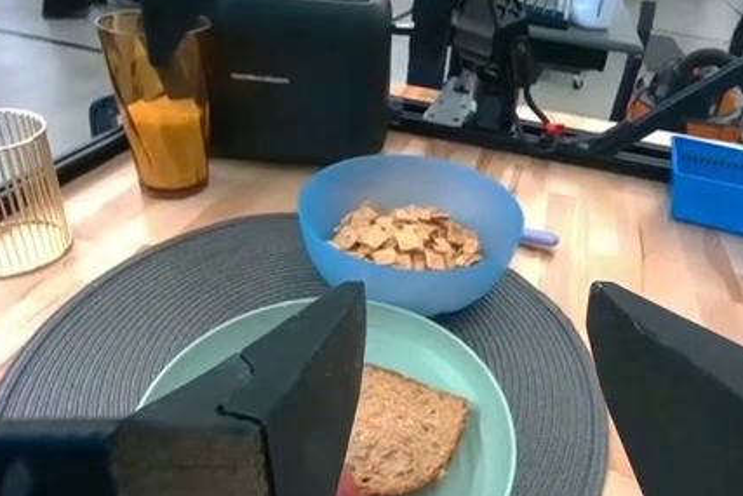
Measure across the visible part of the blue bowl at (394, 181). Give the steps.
Actual size ≈ 16.6 cm
Edges: (300, 197), (510, 260)
Size in pixels = √((510 − 300)² + (260 − 197)²) = 219 px
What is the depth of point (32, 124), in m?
0.417
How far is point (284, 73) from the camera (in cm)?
55.8
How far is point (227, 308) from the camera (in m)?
0.409
